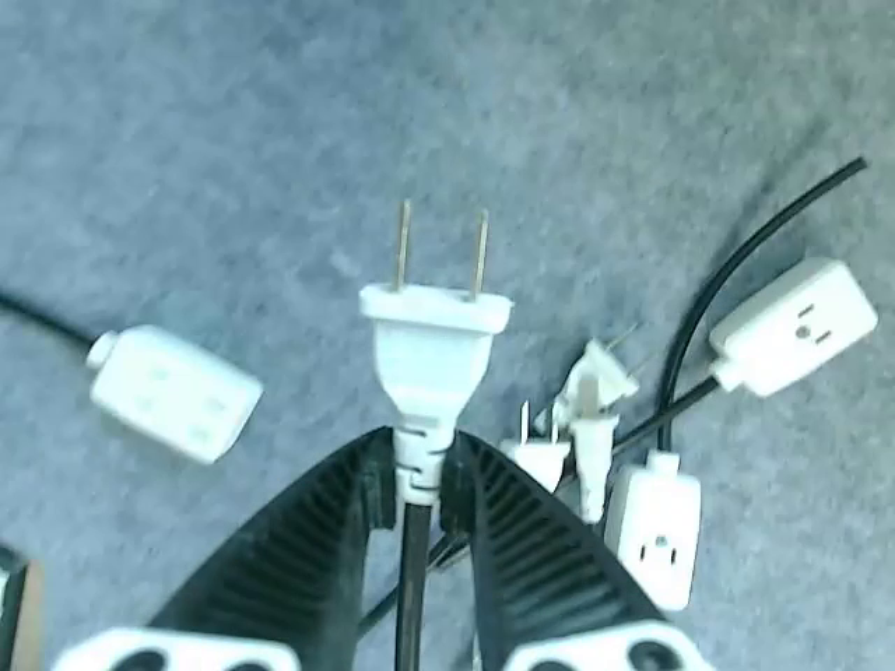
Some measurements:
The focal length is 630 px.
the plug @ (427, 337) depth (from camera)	11.6 cm
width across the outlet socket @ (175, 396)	3.7 cm
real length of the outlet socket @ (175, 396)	6.2 cm
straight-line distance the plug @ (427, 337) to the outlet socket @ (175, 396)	15.8 cm
